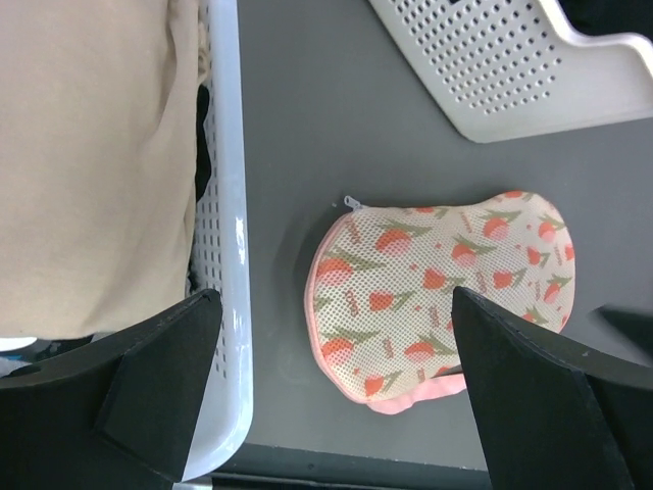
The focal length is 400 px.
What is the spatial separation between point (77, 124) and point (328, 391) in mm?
294

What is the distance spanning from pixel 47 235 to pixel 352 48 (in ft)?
0.939

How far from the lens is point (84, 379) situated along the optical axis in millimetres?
70

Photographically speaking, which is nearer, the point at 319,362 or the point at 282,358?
the point at 319,362

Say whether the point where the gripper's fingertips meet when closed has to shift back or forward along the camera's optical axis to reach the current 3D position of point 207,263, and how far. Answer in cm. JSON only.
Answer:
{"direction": "forward", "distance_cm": 10.1}

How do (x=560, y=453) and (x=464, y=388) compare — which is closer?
(x=560, y=453)

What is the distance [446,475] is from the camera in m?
0.440

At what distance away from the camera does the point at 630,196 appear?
517 mm

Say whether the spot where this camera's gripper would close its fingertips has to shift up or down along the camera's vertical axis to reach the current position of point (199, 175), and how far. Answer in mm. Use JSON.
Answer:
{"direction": "up", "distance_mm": 63}

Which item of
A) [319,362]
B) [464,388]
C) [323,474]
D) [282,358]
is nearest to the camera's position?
[319,362]

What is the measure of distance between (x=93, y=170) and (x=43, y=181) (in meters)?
0.024

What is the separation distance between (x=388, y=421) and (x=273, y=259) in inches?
8.12

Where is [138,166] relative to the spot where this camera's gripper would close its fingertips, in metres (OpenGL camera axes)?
(-0.111, 0.064, -0.076)

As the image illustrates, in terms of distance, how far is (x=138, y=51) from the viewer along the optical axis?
0.216m

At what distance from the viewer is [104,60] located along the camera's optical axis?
8.24 inches

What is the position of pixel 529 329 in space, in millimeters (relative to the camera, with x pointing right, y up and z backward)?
(50, -21, -99)

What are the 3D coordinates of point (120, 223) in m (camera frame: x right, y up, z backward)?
(-0.121, 0.013, -0.227)

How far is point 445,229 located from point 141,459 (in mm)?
301

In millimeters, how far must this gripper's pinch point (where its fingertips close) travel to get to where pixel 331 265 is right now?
166

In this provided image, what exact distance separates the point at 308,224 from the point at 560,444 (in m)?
0.295

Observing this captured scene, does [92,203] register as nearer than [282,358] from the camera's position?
Yes

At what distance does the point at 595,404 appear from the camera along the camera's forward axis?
0.216ft

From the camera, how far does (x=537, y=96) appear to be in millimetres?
303

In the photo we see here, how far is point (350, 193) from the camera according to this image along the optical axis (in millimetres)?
371

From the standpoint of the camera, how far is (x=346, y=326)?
0.318 m

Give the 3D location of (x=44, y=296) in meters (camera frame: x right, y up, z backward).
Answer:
(-0.154, -0.027, -0.212)

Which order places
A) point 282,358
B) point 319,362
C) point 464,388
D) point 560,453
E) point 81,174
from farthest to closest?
point 464,388 > point 282,358 > point 319,362 > point 81,174 > point 560,453
